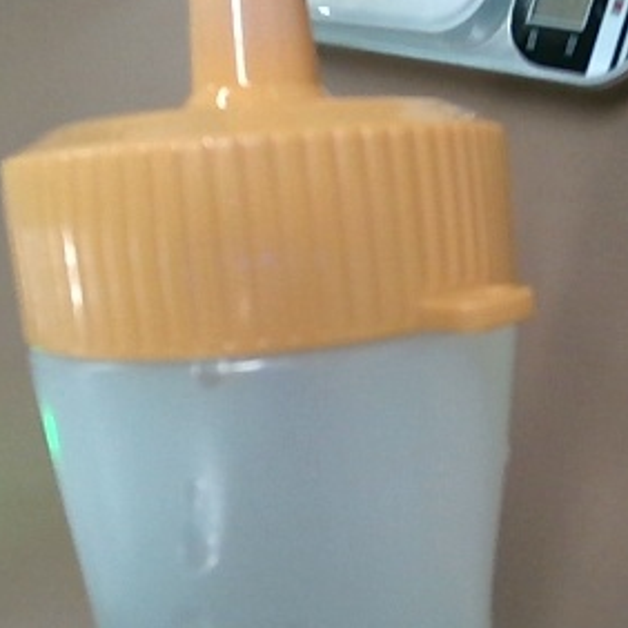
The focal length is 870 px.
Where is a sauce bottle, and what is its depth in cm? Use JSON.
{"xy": [290, 548], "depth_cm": 9.0}
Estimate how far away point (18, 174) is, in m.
0.09
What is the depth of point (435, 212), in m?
0.09
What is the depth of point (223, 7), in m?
0.09
